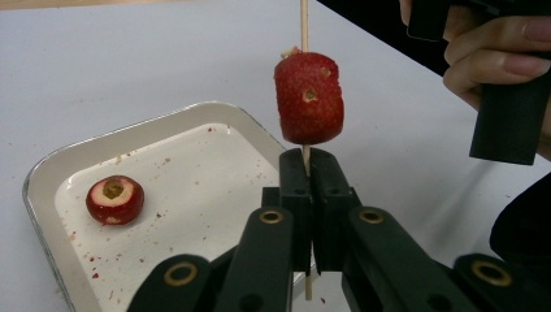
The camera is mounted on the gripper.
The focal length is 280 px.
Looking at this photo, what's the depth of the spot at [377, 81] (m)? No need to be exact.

0.36

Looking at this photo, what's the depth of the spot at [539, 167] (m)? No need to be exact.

0.30

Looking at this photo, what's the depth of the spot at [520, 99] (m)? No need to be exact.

0.12

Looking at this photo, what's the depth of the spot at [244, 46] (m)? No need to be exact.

0.35

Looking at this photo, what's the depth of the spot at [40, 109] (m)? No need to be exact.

0.21

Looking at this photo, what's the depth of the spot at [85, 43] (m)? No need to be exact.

0.29

